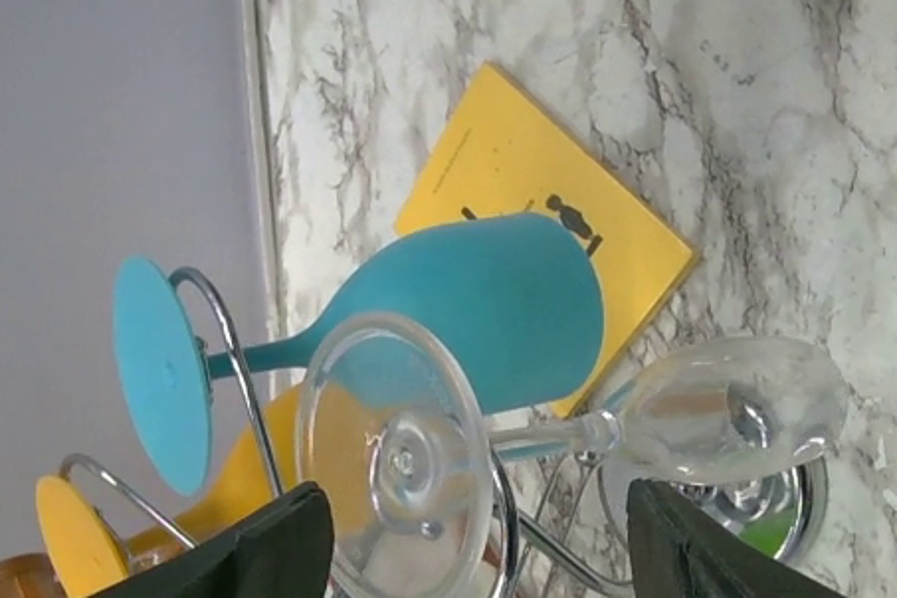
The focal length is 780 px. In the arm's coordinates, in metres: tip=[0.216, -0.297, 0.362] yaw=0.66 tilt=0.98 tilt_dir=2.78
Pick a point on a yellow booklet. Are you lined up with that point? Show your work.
Yellow booklet: at (501, 159)
Where the gripper would land if lowered vertically: (890, 389)
Error right in the image: about -0.253 m
Error up in the image: about 0.153 m
Image right, in the arm's axes = (cos(yaw), sin(yaw)) = (cos(0.66), sin(0.66)) = (0.790, 0.613)
Image up, in the arm's axes = (-sin(yaw), cos(yaw)) = (-0.613, 0.790)
Move = error right * image right + error up * image up = -0.253 * (0.790, 0.613) + 0.153 * (-0.613, 0.790) = (-0.294, -0.034) m
Target = tip + move = (0.216, -0.297) + (-0.294, -0.034) = (-0.078, -0.331) m
Distance to move = sqrt((-0.294)^2 + (-0.034)^2) = 0.296 m
Lined up (within 0.02 m)? 0.296 >= 0.02, so no
